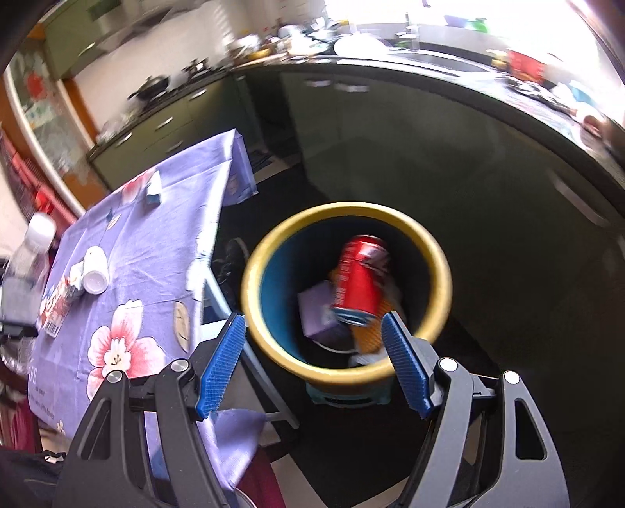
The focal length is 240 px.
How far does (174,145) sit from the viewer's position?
1.500 meters

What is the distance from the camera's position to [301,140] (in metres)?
1.093

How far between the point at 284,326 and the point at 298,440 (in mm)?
624

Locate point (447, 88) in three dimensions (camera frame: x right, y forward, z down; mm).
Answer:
(259, 314, -318)

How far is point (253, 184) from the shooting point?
59.5 centimetres

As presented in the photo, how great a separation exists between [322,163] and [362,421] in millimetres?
1062

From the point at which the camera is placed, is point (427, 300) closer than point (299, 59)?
Yes

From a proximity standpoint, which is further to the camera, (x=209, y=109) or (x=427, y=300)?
(x=209, y=109)

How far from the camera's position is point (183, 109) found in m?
1.356

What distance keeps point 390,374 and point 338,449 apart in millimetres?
682

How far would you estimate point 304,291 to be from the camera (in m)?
0.389

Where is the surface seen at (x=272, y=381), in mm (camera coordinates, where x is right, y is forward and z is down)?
(-140, 806, 461)

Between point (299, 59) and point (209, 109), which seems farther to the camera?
point (209, 109)

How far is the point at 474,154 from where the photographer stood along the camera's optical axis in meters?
0.360

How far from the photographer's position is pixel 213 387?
7.2cm

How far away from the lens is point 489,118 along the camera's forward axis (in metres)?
0.277

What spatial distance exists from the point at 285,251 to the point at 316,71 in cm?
67.2

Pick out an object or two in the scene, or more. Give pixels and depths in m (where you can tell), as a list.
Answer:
- yellow-rimmed trash bin (441, 273): 0.234 m
- small blue-white carton (154, 191): 0.354 m
- purple box (316, 313): 0.351 m
- printed packet (57, 308)
- red can (361, 279): 0.295 m
